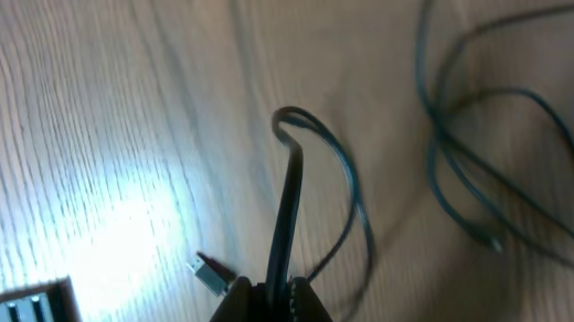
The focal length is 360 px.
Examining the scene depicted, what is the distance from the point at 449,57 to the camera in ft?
1.045

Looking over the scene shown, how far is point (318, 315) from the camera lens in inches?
2.78

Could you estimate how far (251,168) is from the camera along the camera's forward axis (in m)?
0.308

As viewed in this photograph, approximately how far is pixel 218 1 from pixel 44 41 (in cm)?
15.2

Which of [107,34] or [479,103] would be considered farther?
[479,103]

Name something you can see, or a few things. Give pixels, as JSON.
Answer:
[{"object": "thin black cable", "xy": [286, 194]}]

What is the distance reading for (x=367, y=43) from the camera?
0.314 meters

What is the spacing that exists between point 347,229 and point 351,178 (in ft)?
0.149

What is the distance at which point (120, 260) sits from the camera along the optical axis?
0.302 m

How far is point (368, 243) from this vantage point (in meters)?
0.315

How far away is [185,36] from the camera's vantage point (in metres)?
0.304

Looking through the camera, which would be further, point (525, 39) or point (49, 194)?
point (525, 39)

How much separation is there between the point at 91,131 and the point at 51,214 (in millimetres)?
80

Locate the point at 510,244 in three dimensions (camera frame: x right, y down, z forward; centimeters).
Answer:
(19.9, 7.4, 32.3)

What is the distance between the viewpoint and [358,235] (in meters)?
0.314

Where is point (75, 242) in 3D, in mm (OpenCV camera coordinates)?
(-183, 70, 300)

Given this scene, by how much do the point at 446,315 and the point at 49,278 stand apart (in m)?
0.352
